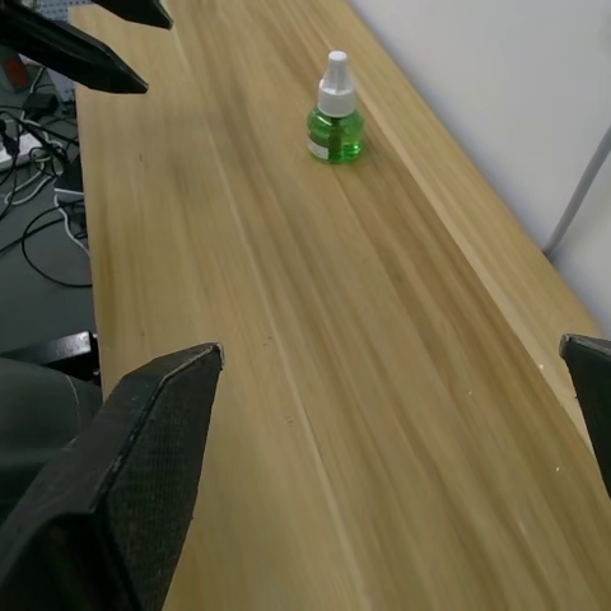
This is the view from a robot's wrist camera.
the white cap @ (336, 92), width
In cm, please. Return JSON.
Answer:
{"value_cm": 2}
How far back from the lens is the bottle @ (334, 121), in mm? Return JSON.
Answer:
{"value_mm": 365}
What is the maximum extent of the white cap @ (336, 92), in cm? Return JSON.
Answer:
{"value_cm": 4}
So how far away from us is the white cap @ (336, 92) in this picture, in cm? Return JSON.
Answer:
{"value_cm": 35}
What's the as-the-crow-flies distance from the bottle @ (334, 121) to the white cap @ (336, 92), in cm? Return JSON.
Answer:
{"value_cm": 2}
